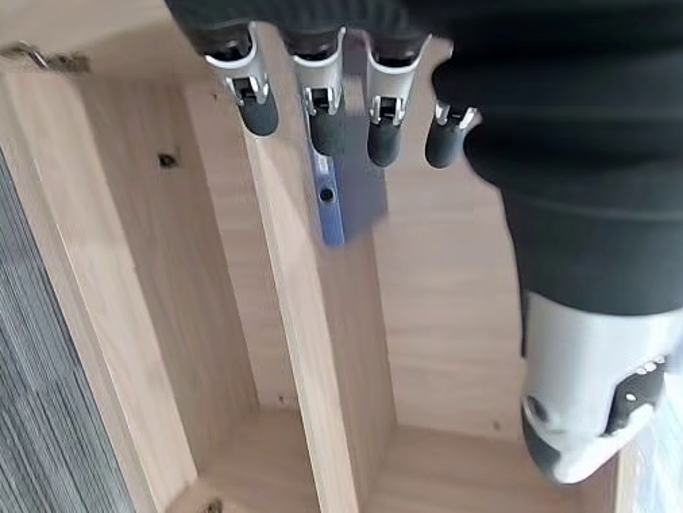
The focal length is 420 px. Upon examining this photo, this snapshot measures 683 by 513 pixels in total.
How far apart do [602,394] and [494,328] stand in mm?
784

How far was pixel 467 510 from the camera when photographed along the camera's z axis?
2.365 ft

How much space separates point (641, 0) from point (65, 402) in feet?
2.957

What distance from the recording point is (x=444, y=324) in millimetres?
844

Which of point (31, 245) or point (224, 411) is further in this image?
point (224, 411)

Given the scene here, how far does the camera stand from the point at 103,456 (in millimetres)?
793

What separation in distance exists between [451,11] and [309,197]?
0.545 metres

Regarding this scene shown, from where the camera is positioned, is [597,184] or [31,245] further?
[31,245]

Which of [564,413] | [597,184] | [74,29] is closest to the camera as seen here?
[597,184]

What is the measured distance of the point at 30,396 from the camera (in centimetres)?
69.1

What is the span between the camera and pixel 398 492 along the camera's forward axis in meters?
0.779

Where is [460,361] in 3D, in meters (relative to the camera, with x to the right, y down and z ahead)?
(0.245, 0.213, 0.855)

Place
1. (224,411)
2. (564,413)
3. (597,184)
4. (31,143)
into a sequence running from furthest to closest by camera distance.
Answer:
(224,411) > (31,143) > (564,413) > (597,184)

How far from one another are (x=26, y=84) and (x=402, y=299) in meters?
0.699

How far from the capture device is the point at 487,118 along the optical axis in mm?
62

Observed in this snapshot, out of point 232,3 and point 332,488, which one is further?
point 332,488

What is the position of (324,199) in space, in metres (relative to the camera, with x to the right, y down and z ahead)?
(-0.023, -0.082, 0.608)

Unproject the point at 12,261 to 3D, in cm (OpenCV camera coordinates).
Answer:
(-50.6, 0.8, 67.5)

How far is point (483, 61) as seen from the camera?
57 millimetres

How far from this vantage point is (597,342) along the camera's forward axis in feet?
0.216

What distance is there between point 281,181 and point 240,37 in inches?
16.79

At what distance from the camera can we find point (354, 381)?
71.7 centimetres
